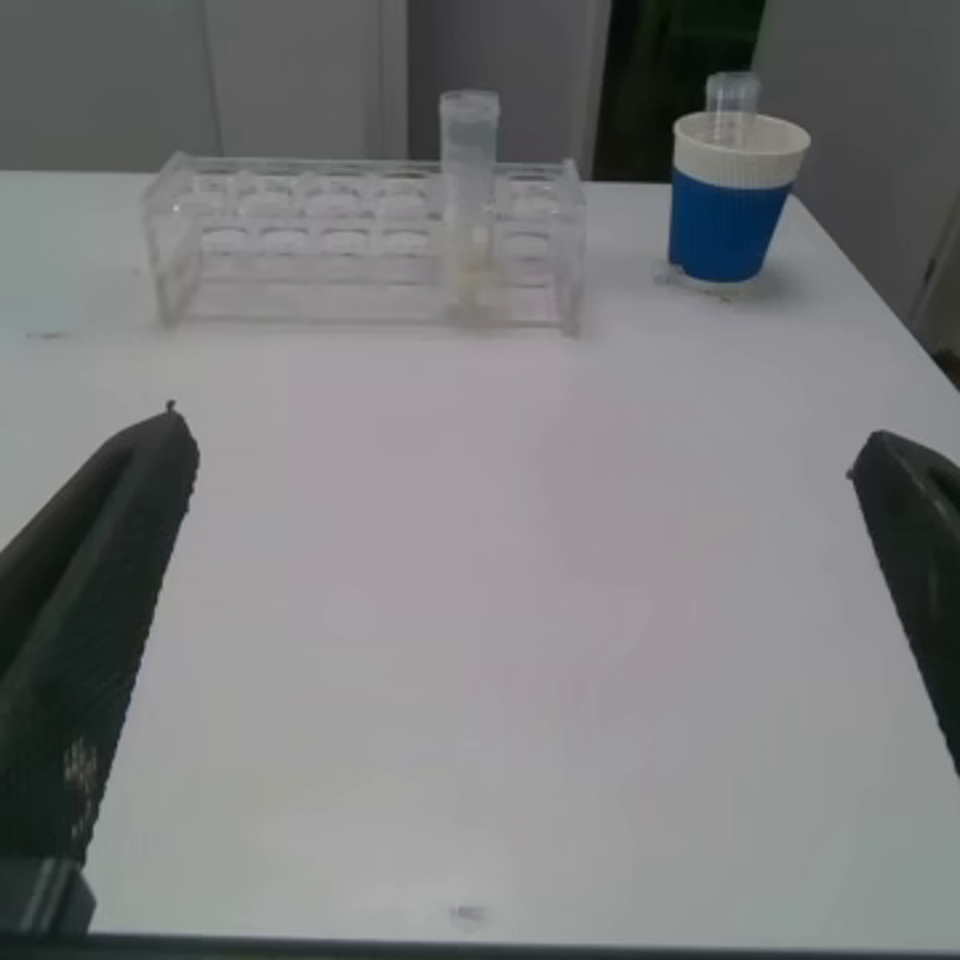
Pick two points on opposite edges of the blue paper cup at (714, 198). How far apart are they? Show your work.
True span ≈ 6.4 cm
Opposite edges: (672, 196), (784, 202)
Span in the image = √((784 − 672)² + (202 − 196)²) = 112 px
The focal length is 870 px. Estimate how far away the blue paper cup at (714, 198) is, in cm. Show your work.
Depth = focal length × true span / span in the image = 870 × 6.4 / 112 = 49.7 cm
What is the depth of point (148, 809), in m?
0.267
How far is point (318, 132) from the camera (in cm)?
119.1
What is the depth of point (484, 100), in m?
0.451
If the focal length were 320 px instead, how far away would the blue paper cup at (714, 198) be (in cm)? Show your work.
Depth = focal length × true span / span in the image = 320 × 6.4 / 112 = 18.3 cm
